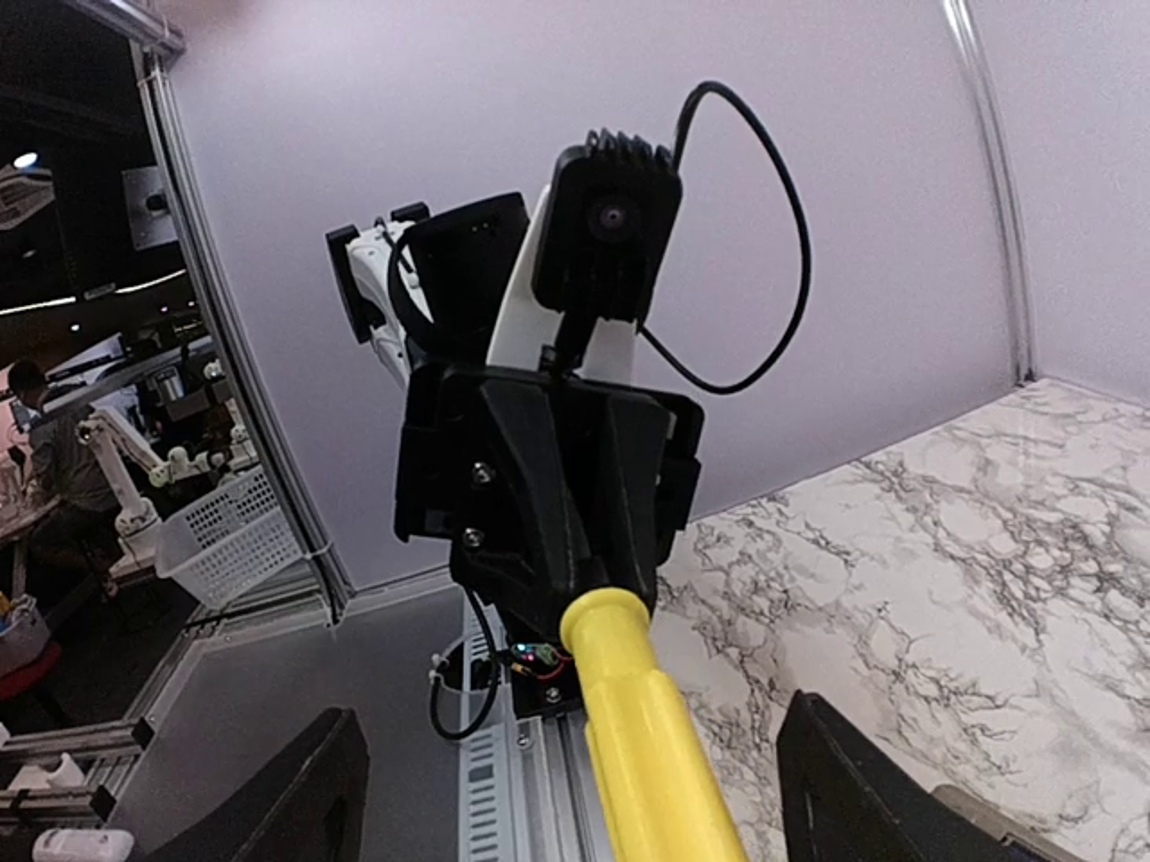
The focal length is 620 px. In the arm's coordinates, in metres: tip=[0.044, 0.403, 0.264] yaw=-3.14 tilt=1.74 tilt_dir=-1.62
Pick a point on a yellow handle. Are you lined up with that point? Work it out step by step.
Yellow handle: pixel (665, 809)
Where the gripper would land if lowered vertically: (575, 737)
Error right in the picture ≈ 0.013 m
Error up in the picture ≈ -0.022 m
Picture right, in the arm's axes = (cos(yaw), sin(yaw)) = (cos(-3.14), sin(-3.14)) = (-1.000, -0.002)
Picture up, in the arm's axes = (-sin(yaw), cos(yaw)) = (0.002, -1.000)
Move = error right × picture right + error up × picture up = 0.013 × (-1.000, -0.002) + (-0.022) × (0.002, -1.000) = (-0.013, 0.022) m
New position = tip + move = (0.044, 0.403) + (-0.013, 0.022) = (0.031, 0.425) m
Length of the move = √((-0.013)² + 0.022²) = 0.026 m
Lined up (within 0.02 m)? 0.026 ≥ 0.02, so no
